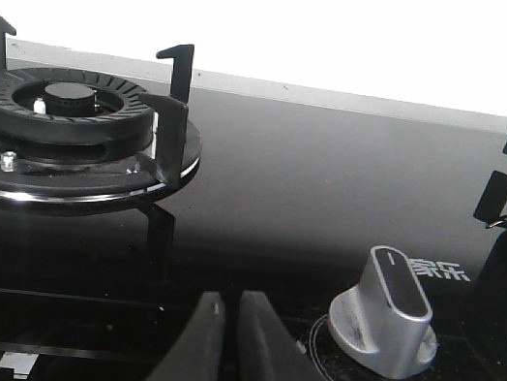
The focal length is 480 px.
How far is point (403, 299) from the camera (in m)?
0.168
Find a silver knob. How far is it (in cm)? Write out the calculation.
Position in the image: (387, 311)
Opposite edges: (358, 362), (419, 281)
Span in the image = sqrt((419 - 358)**2 + (362 - 281)**2) = 101 px
Physical span ~ 3.8 cm
Distance = focal length * physical span / span in the image = 480 * 3.8 / 101 = 18.1 cm
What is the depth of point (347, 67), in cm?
58.2
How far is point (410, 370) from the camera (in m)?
0.176
